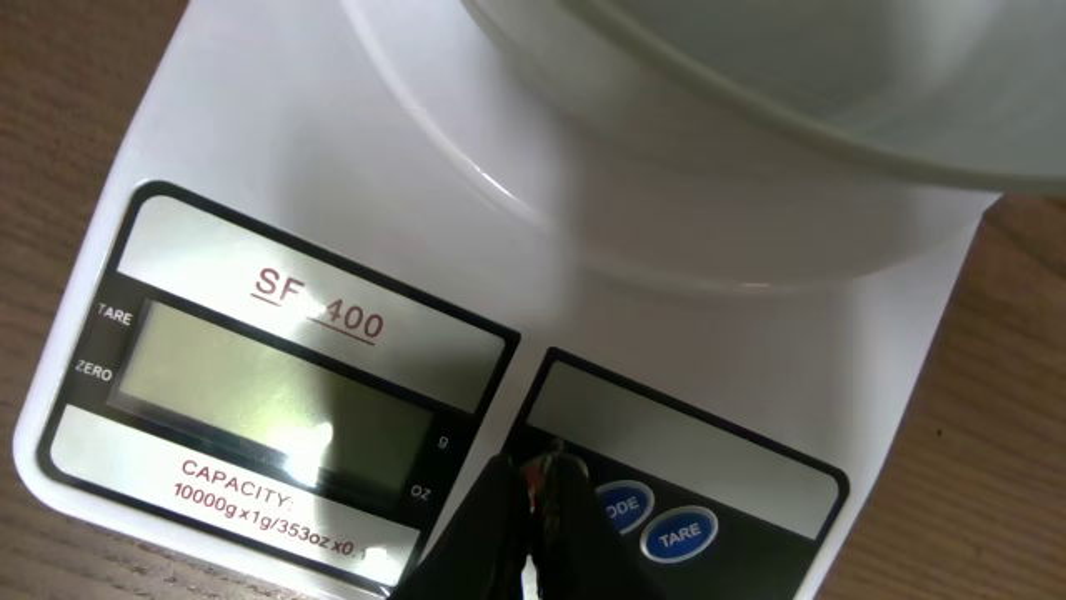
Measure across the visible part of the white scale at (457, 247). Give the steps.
Real span: about 16.3 cm
Opposite edges: (62, 300), (945, 300)
Span in pixels = 945 - 62 = 883 px
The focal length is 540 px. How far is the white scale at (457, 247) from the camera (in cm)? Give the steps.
Depth = focal length * real span / span in pixels = 540 * 16.3 / 883 = 10.0 cm
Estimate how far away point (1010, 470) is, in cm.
13.7
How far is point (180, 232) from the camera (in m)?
0.089
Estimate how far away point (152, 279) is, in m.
0.090
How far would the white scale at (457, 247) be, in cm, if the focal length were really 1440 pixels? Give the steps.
Depth = focal length * real span / span in pixels = 1440 * 16.3 / 883 = 26.6 cm
